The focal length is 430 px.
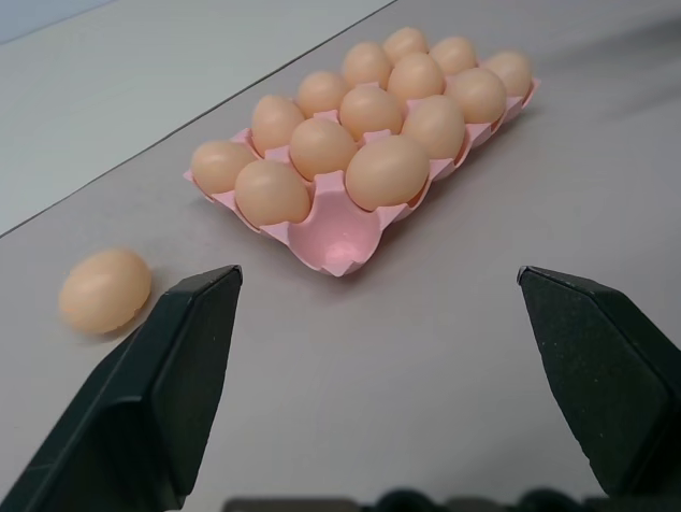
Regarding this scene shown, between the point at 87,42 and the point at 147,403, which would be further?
the point at 87,42

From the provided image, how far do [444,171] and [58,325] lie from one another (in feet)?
0.77

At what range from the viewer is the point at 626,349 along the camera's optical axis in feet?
0.22

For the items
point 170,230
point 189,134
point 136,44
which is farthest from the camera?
point 136,44

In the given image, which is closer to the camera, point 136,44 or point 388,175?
point 388,175

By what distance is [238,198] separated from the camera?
9.24 inches

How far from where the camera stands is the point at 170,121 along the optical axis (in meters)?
0.36

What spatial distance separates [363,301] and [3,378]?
0.19 metres

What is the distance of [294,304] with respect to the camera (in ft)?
0.74

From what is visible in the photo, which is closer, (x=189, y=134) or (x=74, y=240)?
(x=74, y=240)

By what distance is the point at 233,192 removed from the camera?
0.810 feet

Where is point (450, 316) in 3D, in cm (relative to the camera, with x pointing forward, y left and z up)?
(21.0, -5.5, -3.0)

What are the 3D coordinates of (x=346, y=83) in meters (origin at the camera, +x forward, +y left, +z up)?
(0.302, -0.004, 0.123)

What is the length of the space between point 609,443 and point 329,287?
0.17 meters

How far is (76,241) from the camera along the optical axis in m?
0.28

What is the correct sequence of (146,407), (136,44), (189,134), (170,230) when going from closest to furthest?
(146,407), (170,230), (189,134), (136,44)

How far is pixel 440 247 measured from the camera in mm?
244

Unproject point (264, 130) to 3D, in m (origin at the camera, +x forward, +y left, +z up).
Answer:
(0.276, 0.049, 0.082)

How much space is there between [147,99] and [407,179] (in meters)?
0.30

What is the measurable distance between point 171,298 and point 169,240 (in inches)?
8.23

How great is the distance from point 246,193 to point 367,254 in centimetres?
7.4

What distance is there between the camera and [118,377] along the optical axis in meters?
0.06

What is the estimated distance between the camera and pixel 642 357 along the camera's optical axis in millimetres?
64
